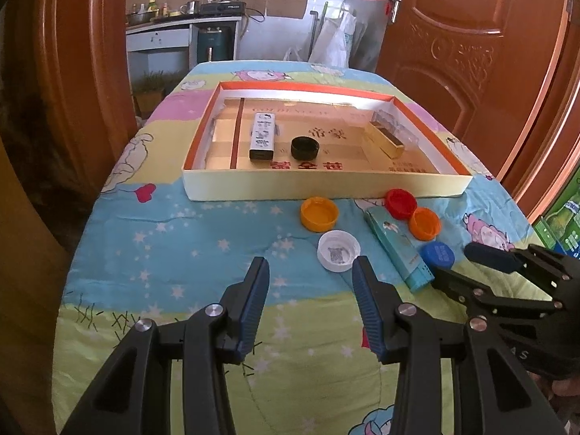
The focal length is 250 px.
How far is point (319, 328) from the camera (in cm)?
13.6
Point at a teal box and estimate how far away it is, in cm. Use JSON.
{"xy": [399, 247], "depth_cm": 17.9}
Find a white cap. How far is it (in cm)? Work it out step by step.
Position in the image: (338, 250)
Edge pixels: (325, 269), (348, 232)
Size in the image = sqrt((348 - 325)^2 + (269 - 232)^2) = 44 px
True size: about 3.2 cm
Depth = focal length * true size / size in the image = 250 * 3.2 / 44 = 18.2 cm
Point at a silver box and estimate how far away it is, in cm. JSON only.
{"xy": [261, 136], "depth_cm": 25.1}
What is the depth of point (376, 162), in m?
0.275
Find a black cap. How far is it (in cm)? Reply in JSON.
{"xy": [304, 147], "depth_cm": 25.9}
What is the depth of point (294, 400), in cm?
10.0
